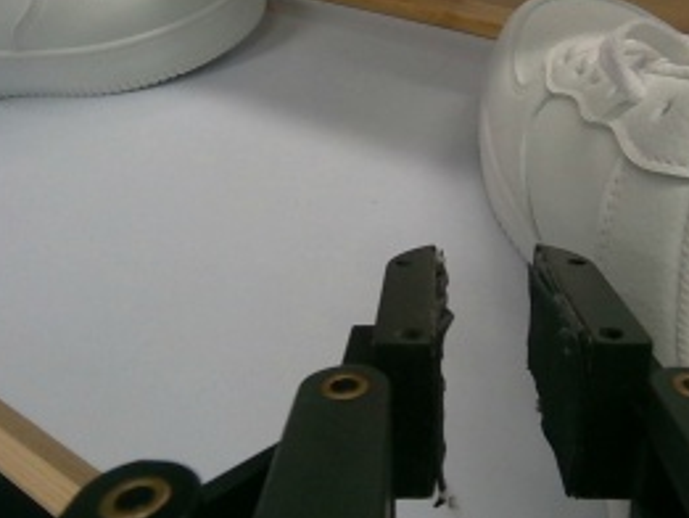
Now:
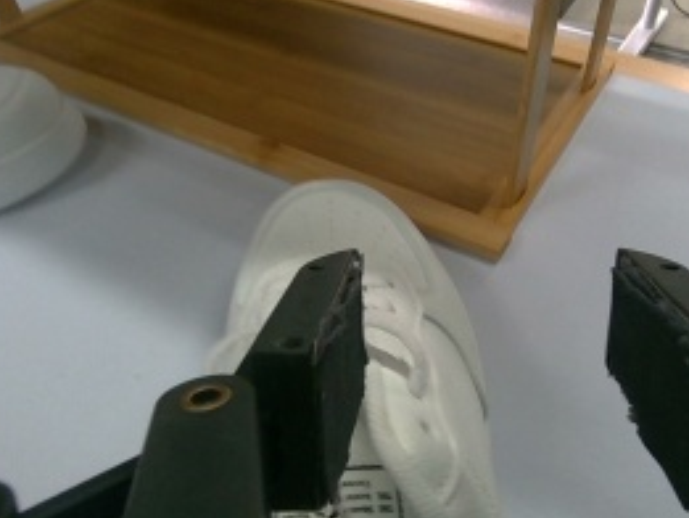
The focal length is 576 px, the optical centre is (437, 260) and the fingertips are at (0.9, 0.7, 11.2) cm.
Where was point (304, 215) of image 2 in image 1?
[554, 14]
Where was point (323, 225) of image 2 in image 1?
[584, 20]
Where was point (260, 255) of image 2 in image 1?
[520, 48]
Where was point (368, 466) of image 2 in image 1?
out of view
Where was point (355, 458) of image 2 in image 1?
out of view
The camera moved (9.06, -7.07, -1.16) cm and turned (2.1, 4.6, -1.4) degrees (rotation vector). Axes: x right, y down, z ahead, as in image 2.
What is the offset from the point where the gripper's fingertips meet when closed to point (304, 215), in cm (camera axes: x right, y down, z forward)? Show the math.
In image 1: (554, 14)
Lens distortion: small
Without the rotation = (554, 14) rotated by (-2.1, -4.6, 1.4) degrees = (511, 44)
Parallax in x = 511 - 304 = 207 px
Pixels from centre = 511 - 437 = 74 px
Depth = (focal length * move right - pixels from centre * move ahead) / parallax = (576 * 9.06 - 74 * (-1.16)) / 207 = (5218.56 - (-85.84)) / 207 = 5304.4 / 207 = 25.6 cm
Right of the camera = (x - centre x) * depth / focal length = (304 - 437) * 25.6 / 576 = -5.9 cm
Down from the camera = (y - centre y) * depth / focal length = (215 - 260) * 25.6 / 576 = -2.0 cm
From the fingertips = (right, down, depth) - fingertips = (-5.9, -2.0, 25.6) - (0.9, 0.7, 11.2) = (-6.8, -2.7, 14.4) cm
Between the fingers? no
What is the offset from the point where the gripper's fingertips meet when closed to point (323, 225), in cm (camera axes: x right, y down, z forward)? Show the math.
In image 1: (584, 20)
Lens distortion: small
Without the rotation = (584, 20) rotated by (-2.1, -4.6, 1.4) degrees = (539, 51)
Parallax in x = 539 - 323 = 216 px
Pixels from centre = 539 - 437 = 102 px
Depth = (focal length * move right - pixels from centre * move ahead) / parallax = (576 * 9.06 - 102 * (-1.16)) / 216 = (5218.56 - (-118.32)) / 216 = 5336.88 / 216 = 24.7 cm
Right of the camera = (x - centre x) * depth / focal length = (323 - 437) * 24.7 / 576 = -4.9 cm
Down from the camera = (y - centre y) * depth / focal length = (225 - 260) * 24.7 / 576 = -1.5 cm
From the fingertips = (right, down, depth) - fingertips = (-4.9, -1.5, 24.7) - (0.9, 0.7, 11.2) = (-5.8, -2.2, 13.5) cm
Between the fingers? no
